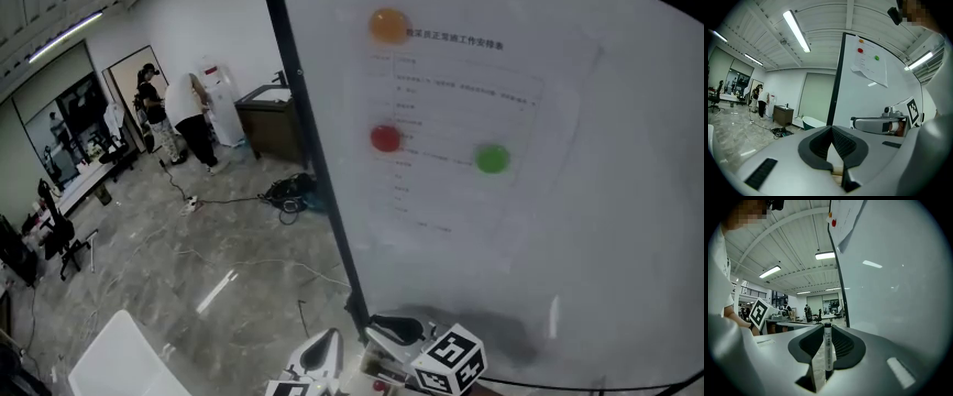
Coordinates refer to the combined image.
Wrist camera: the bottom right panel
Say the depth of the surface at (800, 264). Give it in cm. Roughly 197.3 cm from the viewpoint.
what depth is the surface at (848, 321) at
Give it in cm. It's about 15.2 cm away.
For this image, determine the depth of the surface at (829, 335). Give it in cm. Maybe 9.6 cm.
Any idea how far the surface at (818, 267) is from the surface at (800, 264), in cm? Around 76.7 cm.
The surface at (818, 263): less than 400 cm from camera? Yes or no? yes
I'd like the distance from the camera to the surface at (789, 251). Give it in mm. It's 1251 mm away.
